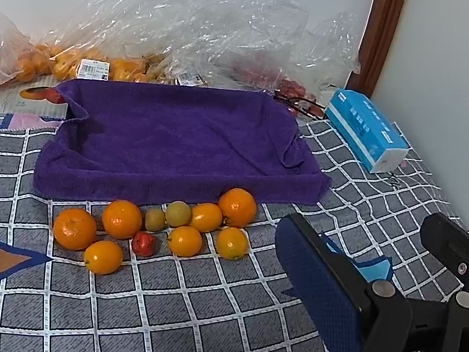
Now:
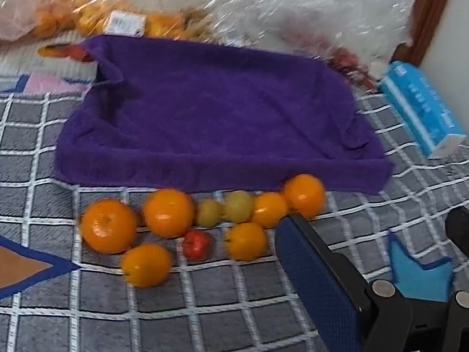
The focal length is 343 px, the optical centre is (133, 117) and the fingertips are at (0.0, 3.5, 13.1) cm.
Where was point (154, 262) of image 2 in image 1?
[108, 255]
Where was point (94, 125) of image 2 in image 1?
[64, 152]
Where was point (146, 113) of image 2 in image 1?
[107, 144]
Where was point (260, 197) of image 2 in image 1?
[197, 207]
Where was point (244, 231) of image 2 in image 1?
[183, 233]
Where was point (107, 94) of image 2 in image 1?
[76, 128]
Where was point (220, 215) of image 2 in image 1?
[164, 221]
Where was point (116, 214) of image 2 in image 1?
[79, 218]
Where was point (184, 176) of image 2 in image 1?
[136, 191]
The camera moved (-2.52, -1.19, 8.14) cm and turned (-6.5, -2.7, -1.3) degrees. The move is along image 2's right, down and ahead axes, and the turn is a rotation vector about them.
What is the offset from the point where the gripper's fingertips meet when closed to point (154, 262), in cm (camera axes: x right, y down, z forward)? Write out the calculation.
Same point in image 1: (108, 255)
Lens distortion: large, but it mostly cancels out here
Without the rotation = (108, 255) rotated by (6.5, 2.7, 1.3) degrees = (122, 211)
Parallax in y = 211 − 262 = -51 px
Pixels from centre = 211 − 117 = 94 px
Depth = (focal length × move down − pixels from centre × move ahead) / parallax = (343 × (-1.19) − 94 × 8.14) / (-51) = (-408.17 − 765.16) / (-51) = -1173.33 / (-51) = 23.0 cm
Right of the camera ≈ 1.5 cm
Down from the camera ≈ 10.4 cm
Offset = (right, down, depth) − fingertips = (1.5, 10.4, 23.0) − (0.0, 3.5, 13.1) = (1.5, 6.9, 9.9) cm
Is that point where the fingertips would close? no
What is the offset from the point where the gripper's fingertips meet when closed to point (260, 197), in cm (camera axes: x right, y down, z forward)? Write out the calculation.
Same point in image 1: (197, 207)
Lens distortion: too large to triangulate
Depth by eye ≈ 27.4 cm
Right of the camera ≈ 10.8 cm
Down from the camera ≈ 6.8 cm
Offset = (right, down, depth) − fingertips = (10.8, 6.8, 27.4) − (0.0, 3.5, 13.1) = (10.8, 3.3, 14.3) cm
Is that point where the fingertips would close? no
